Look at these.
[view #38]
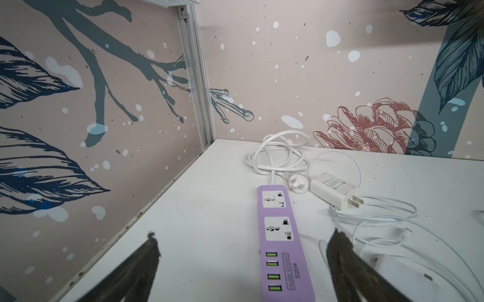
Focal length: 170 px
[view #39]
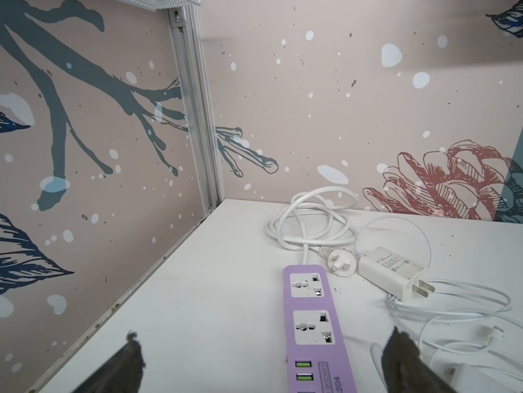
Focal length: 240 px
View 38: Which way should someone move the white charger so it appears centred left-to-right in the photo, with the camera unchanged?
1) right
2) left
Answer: 2)
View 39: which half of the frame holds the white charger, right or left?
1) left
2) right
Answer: 2)
